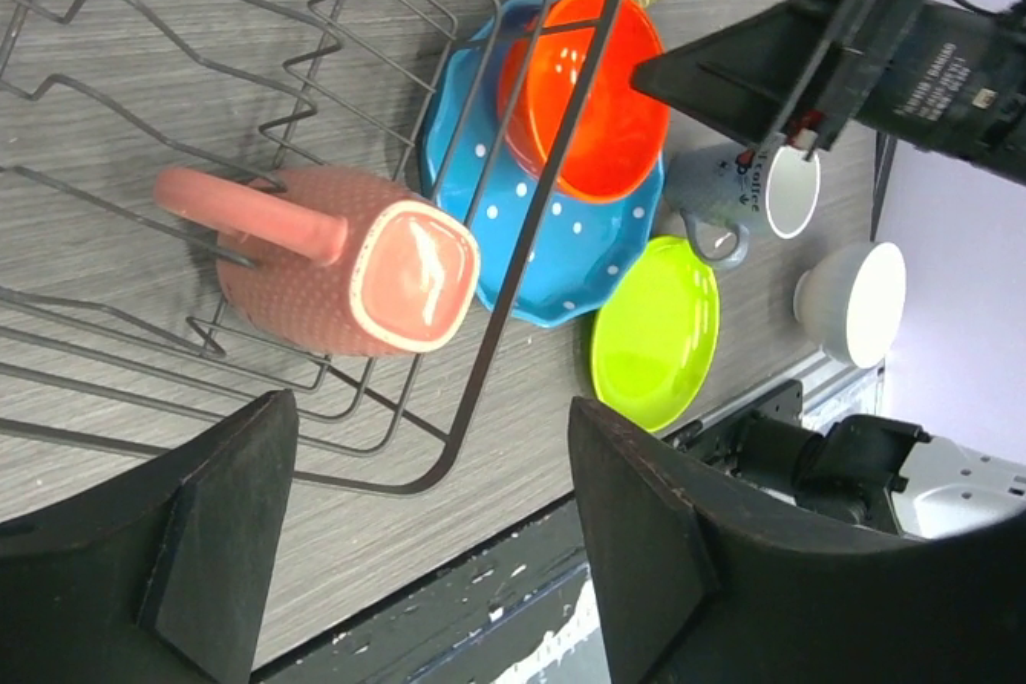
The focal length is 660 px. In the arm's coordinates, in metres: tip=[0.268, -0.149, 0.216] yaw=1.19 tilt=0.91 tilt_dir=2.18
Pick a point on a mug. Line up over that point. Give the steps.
Mug: at (360, 263)
Spot straight below the gripper: (186, 306)
Error right in the picture ≈ 0.022 m
Error up in the picture ≈ 0.026 m
Picture right, in the arm's axes = (cos(yaw), sin(yaw)) = (cos(1.19), sin(1.19)) = (0.372, 0.928)
Picture up, in the arm's axes = (-sin(yaw), cos(yaw)) = (-0.928, 0.372)
Move = error right × picture right + error up × picture up = 0.022 × (0.372, 0.928) + 0.026 × (-0.928, 0.372) = (-0.016, 0.030) m
New position = tip + move = (0.268, -0.149) + (-0.016, 0.030) = (0.252, -0.119) m
Distance to move = √((-0.016)² + 0.030²) = 0.034 m
Lined up before moving (within 0.02 m)? 0.034 ≥ 0.02, so no
